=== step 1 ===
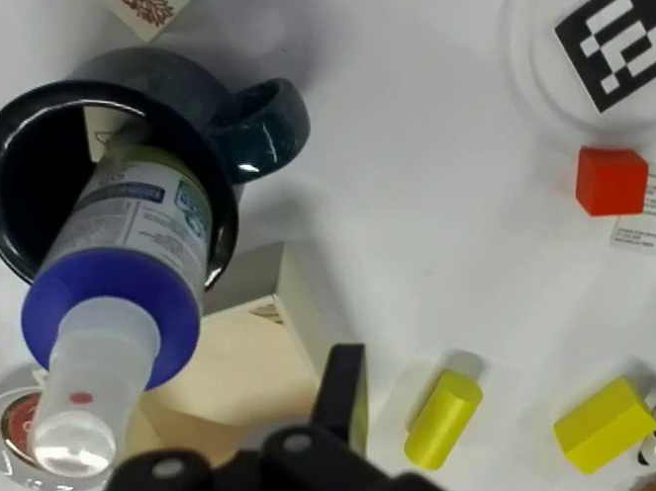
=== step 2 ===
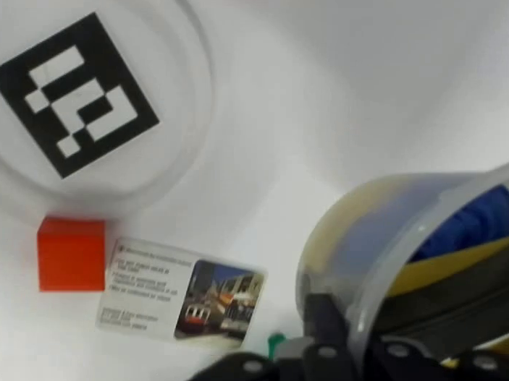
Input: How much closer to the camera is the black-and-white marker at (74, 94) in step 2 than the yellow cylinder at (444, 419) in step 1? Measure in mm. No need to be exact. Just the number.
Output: 216
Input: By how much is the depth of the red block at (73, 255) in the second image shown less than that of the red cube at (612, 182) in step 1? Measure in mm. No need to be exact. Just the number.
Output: 144
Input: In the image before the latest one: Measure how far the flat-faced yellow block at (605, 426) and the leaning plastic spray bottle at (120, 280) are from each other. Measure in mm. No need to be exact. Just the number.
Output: 344
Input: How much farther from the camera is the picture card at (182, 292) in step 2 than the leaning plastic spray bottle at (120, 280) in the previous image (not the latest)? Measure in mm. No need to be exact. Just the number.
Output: 76
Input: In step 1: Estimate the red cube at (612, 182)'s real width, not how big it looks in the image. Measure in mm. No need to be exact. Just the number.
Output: 38
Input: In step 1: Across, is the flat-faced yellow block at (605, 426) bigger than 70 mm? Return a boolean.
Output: False
